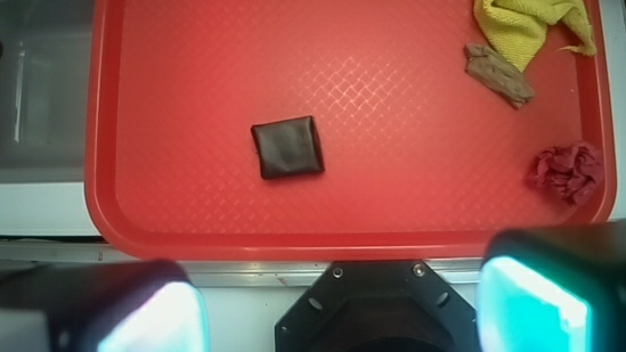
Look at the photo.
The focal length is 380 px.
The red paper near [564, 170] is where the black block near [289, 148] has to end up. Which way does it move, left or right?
right

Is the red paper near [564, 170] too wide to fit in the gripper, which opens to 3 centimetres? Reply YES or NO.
YES.

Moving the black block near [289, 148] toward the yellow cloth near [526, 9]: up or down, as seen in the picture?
up

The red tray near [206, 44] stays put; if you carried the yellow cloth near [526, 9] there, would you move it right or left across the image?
left

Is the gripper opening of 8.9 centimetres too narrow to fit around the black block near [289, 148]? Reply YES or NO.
NO.

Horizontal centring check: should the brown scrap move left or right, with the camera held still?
left

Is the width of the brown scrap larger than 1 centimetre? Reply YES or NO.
YES.

